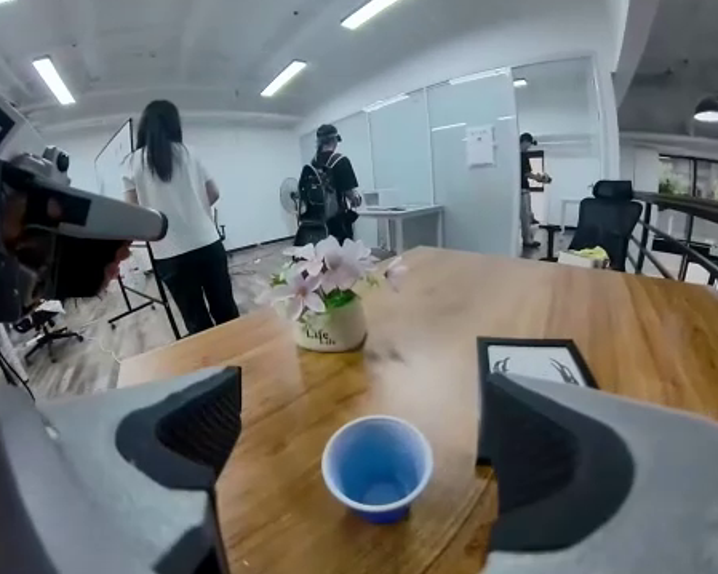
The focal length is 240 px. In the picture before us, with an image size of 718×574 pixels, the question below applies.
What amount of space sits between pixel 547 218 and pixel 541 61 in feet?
11.613

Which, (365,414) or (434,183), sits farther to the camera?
(434,183)

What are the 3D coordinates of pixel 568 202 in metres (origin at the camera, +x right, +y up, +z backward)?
(3.717, 1.376, -3.314)

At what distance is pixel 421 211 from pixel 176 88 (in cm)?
484.9

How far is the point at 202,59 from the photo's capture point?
103.16 inches

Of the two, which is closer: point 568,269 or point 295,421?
point 295,421

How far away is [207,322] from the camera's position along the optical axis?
120.0 centimetres

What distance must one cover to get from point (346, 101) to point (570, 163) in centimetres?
439.7

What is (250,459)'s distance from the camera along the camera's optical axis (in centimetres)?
22.2

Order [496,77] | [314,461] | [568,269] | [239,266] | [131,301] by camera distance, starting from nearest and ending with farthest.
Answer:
[314,461], [568,269], [496,77], [131,301], [239,266]

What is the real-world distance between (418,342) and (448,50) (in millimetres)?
3642

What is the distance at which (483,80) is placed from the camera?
79.45 inches

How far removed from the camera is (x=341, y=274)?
322 mm

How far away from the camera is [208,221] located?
1.095 m

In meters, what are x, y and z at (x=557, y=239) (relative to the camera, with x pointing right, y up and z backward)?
(3.568, 0.759, -3.583)

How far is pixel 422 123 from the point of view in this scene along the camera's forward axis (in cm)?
276.7

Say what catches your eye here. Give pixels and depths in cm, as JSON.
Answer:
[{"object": "blue cup", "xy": [376, 467], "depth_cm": 18.7}, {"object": "flowers", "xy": [327, 290], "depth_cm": 31.1}]

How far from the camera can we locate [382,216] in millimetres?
2544
